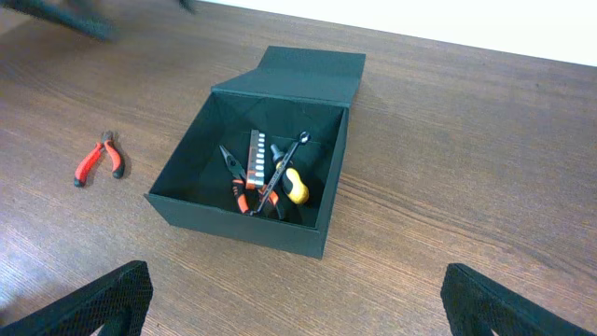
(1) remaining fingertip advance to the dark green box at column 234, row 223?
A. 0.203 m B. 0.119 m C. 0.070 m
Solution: A. 0.203 m
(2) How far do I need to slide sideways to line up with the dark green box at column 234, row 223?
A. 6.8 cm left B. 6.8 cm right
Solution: A. 6.8 cm left
